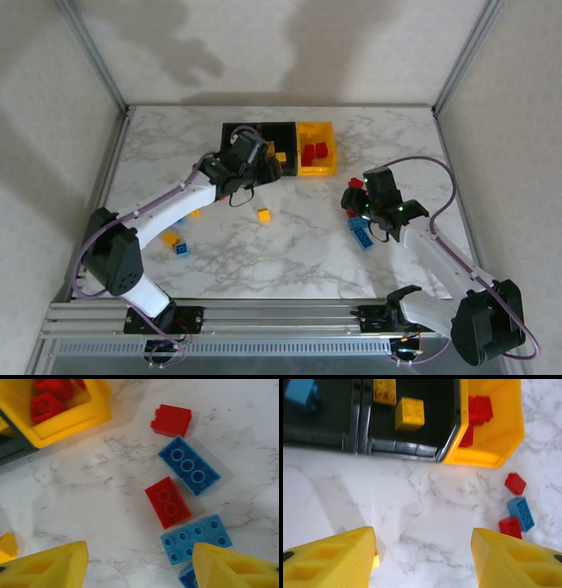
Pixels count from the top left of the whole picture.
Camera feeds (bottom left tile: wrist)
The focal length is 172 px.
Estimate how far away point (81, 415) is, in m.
0.21
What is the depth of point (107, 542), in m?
0.22
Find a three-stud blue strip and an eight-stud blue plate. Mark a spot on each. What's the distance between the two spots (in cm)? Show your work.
Three-stud blue strip: pixel (190, 465), depth ≈ 18.5 cm
Eight-stud blue plate: pixel (196, 538), depth ≈ 16.9 cm
Gap across the image ≈ 7.4 cm
Depth gap = 18.5 - 16.9 = 1.6 cm
Total distance = sqrt(gap across the image^2 + depth gap^2) = sqrt(7.4^2 + 1.6^2) = 7.6 cm
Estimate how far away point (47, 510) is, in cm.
26.1
